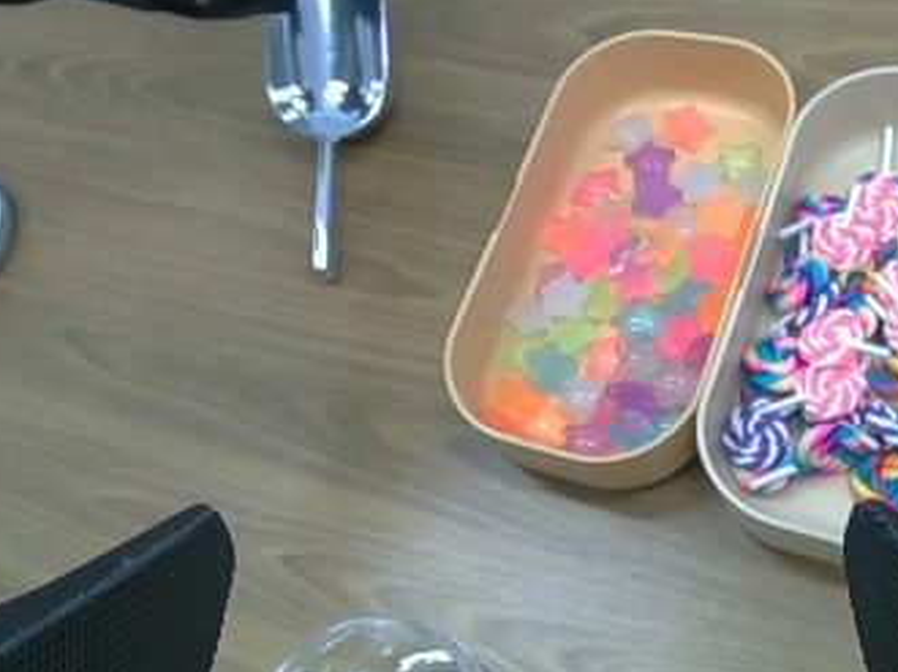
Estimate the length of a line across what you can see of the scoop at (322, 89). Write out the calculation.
Real size ≈ 5.6 cm
Opposite edges: (268, 89), (387, 89)
Apparent size = 387 - 268 = 119 px
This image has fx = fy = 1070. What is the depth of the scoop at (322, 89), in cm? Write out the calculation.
Depth = focal length * real size / apparent size = 1070 * 5.6 / 119 = 50.4 cm
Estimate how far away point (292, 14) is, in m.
0.490
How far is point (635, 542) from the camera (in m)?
0.406
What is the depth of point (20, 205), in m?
0.560
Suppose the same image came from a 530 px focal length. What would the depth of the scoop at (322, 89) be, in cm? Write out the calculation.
Depth = focal length * real size / apparent size = 530 * 5.6 / 119 = 24.9 cm
